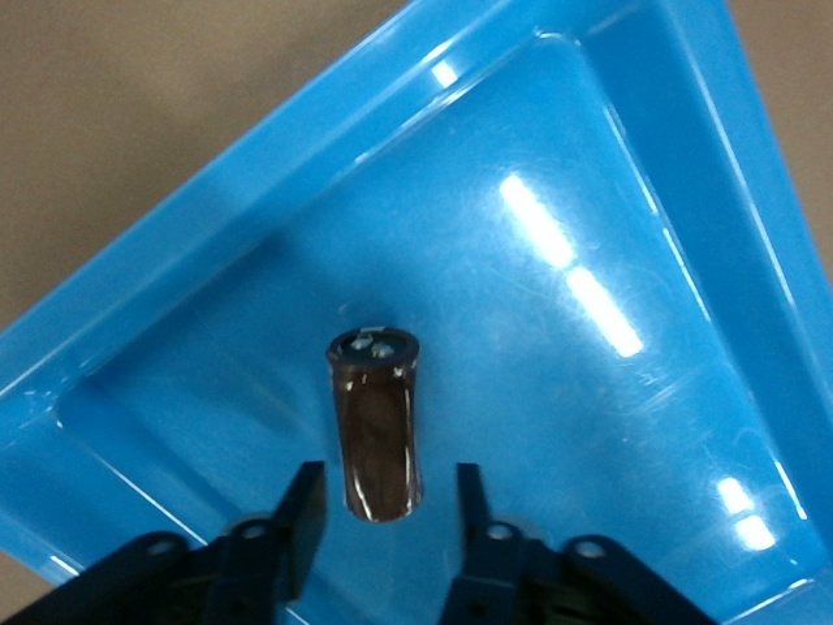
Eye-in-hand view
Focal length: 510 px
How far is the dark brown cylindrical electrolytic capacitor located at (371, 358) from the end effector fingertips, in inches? approx 2.1 inches
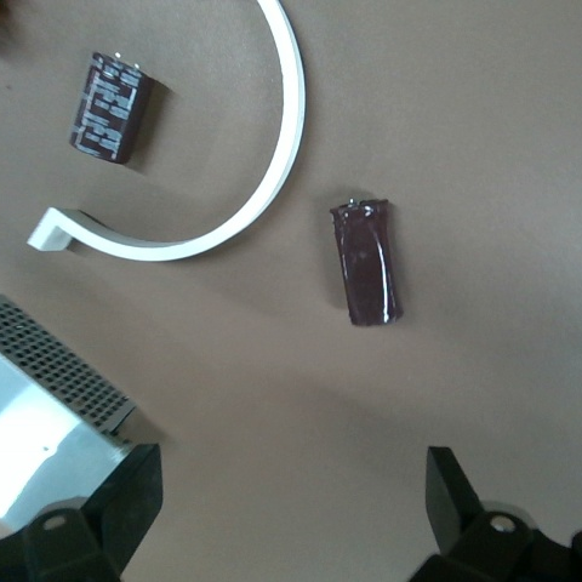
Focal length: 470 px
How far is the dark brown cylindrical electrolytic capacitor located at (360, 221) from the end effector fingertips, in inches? approx 4.9 inches
